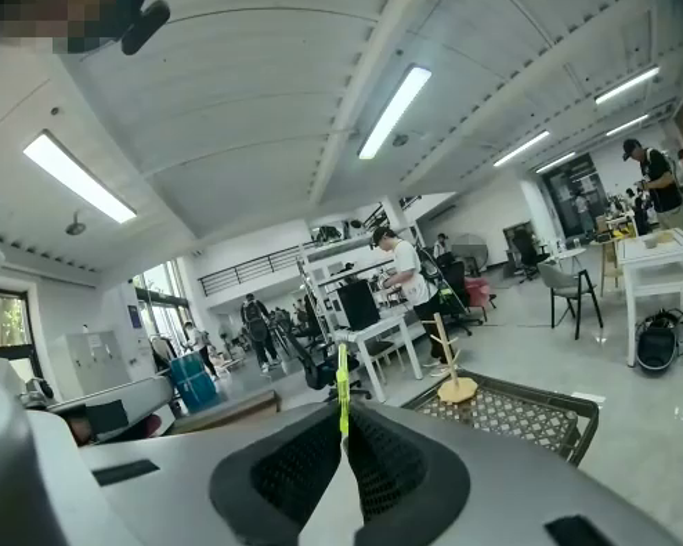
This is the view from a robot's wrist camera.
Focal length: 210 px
<question>I want to know how far point (x=281, y=391) is from point (x=361, y=314).
[a] 2.01 m
[b] 8.52 m
[c] 4.14 m
[d] 0.97 m</question>
<answer>a</answer>
<question>How far from point (x=173, y=375) is point (x=372, y=306)?
[a] 7.96 m
[b] 3.81 m</question>
<answer>b</answer>
<question>For this image, determine the depth of point (x=161, y=227).
[a] 4.75 m
[b] 2.42 m
[c] 1.23 m</question>
<answer>b</answer>
<question>Along the viewing direction, how far away is point (x=281, y=391)?
[a] 5.23 m
[b] 2.89 m
[c] 17.13 m
[d] 9.47 m</question>
<answer>b</answer>
<question>How much extra depth does point (x=282, y=192) have over point (x=372, y=306)?
[a] 1.75 m
[b] 0.48 m
[c] 0.91 m</question>
<answer>c</answer>
<question>At what distance from the camera does point (x=361, y=314) appear?
[a] 1.05 m
[b] 2.09 m
[c] 4.17 m</question>
<answer>b</answer>
